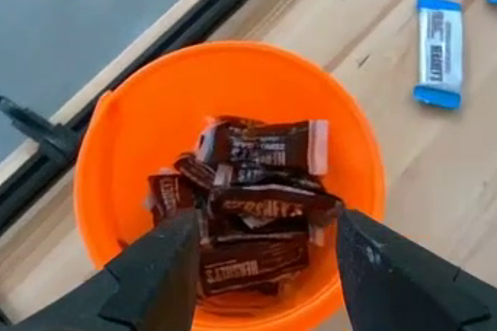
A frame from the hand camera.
in-plane offset from the gripper axis to the dark brown candy at (241,266) (inches) ... 0.1 left and 4.1 down
the dark brown candy at (241,266) z distance from camera (inches) ... 11.1
the orange cup L-R distance from jaws (inches) ... 0.4 left
end effector to the orange cup axial (inches) ... 6.6
